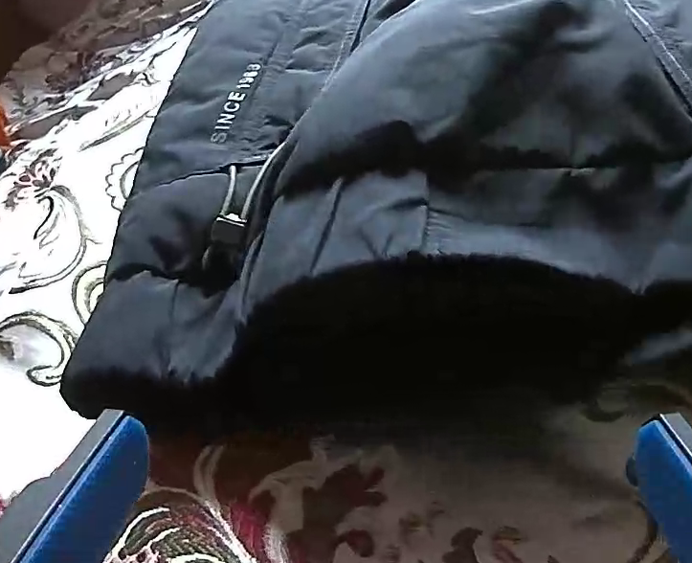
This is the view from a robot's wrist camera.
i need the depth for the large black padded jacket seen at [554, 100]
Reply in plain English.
Along the camera's viewing axis, the large black padded jacket seen at [554, 100] is 15.0 cm out.
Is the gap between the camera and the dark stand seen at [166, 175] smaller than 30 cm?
This image doesn't seem to have a dark stand in it.
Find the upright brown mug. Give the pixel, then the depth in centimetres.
There isn't an upright brown mug in this view.
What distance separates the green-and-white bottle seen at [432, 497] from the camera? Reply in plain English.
I can't answer that: there isn't a green-and-white bottle in the photo.
